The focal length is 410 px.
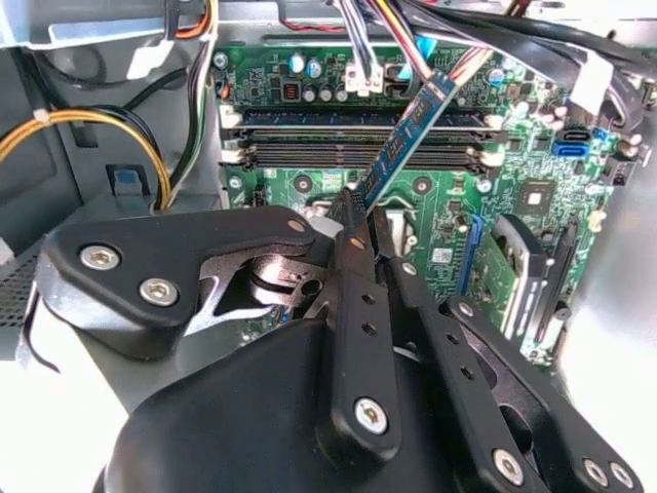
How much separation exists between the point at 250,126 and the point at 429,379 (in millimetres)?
168

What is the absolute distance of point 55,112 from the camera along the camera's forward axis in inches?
7.10

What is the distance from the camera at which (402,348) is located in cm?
10.3

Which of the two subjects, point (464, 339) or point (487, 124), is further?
point (487, 124)

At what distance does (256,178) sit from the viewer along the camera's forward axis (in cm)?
25.9

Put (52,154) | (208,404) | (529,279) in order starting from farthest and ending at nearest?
(52,154), (529,279), (208,404)

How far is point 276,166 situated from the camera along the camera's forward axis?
251 mm

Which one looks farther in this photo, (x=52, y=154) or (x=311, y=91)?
(x=52, y=154)

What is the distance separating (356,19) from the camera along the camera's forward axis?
0.165 metres

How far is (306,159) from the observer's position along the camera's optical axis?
24.6cm

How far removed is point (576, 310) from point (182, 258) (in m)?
0.305

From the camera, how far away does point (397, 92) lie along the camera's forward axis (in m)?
0.216

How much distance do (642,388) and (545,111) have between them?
170 mm

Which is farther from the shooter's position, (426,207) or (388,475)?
(426,207)

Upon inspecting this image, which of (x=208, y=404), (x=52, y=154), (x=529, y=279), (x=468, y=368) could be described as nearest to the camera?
(x=208, y=404)

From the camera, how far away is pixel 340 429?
6.1 cm

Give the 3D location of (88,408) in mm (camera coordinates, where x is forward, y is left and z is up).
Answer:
(72, 42, -29)

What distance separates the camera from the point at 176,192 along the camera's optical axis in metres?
0.257

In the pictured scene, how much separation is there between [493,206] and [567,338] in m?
0.133

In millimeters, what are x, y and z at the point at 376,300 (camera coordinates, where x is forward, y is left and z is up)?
(97, -12, -14)

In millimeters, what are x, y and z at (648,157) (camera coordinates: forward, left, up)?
(220, -176, 47)

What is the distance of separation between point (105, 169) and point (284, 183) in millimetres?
123

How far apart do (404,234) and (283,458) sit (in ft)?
0.731
